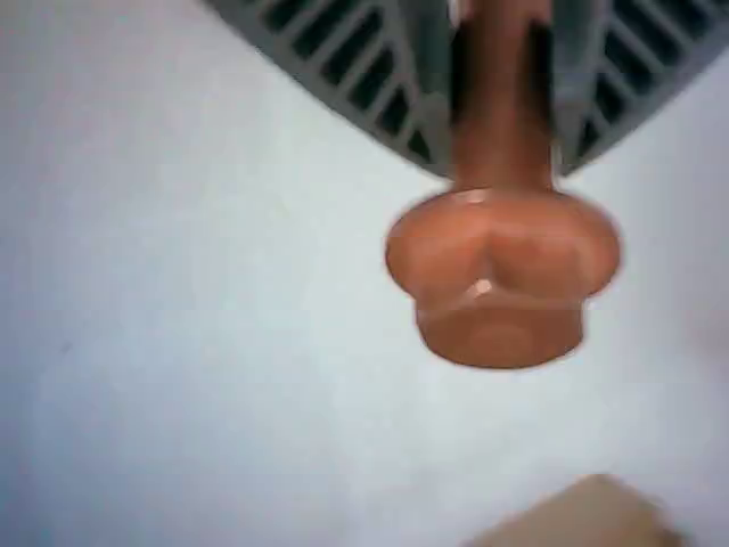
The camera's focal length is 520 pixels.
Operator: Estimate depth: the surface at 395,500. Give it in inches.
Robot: 8.1 in
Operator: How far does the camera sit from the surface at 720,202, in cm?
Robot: 18.0 cm
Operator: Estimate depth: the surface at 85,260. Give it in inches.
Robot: 8.4 in
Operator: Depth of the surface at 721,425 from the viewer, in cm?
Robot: 18.9 cm
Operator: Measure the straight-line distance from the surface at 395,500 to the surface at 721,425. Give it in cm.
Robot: 12.4 cm
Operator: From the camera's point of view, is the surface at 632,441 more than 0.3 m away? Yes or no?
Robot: no
